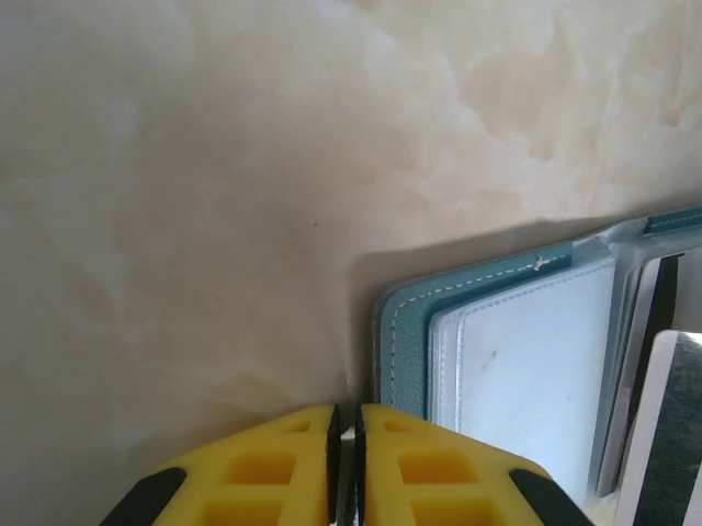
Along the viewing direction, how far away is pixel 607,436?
roughly 13.4 centimetres
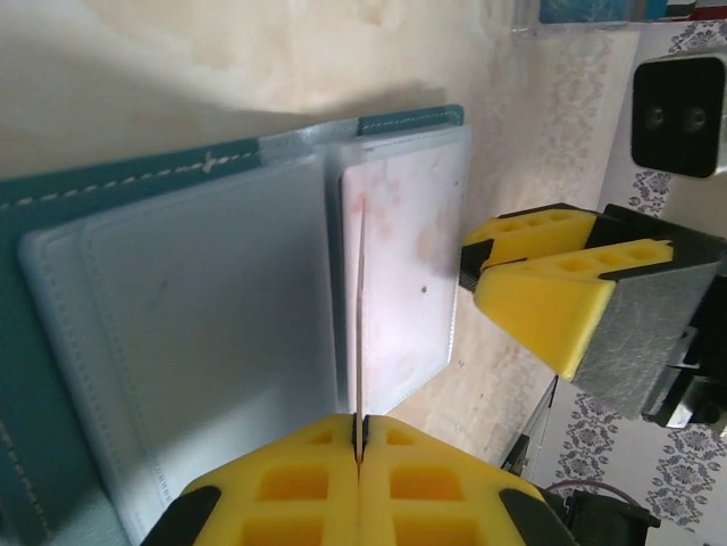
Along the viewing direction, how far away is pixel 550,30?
roughly 21.3 centimetres
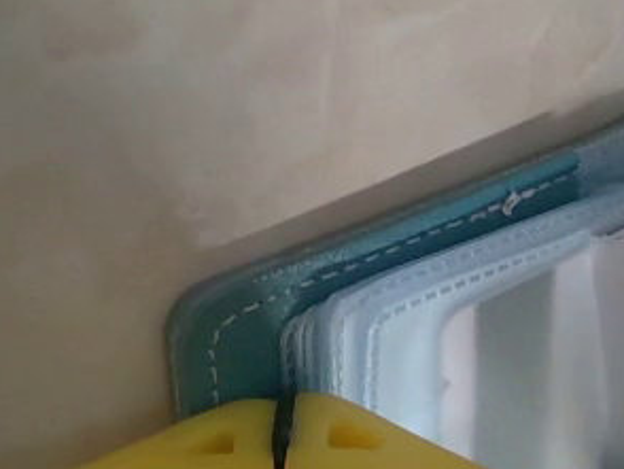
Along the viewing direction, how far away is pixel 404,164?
roughly 9.9 centimetres
